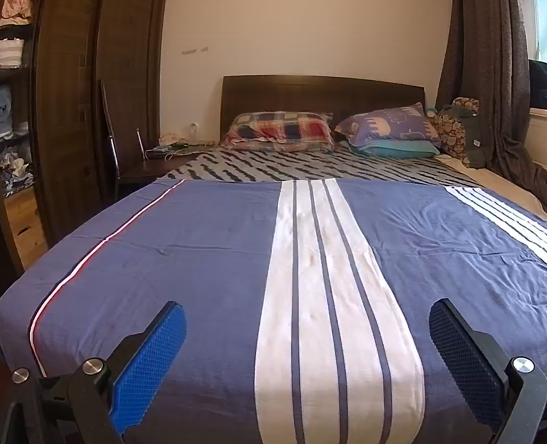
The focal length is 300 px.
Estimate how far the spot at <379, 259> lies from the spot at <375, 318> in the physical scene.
approximately 178 mm
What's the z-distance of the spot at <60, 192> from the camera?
approximately 1241 mm
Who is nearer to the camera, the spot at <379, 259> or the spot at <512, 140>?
the spot at <379, 259>
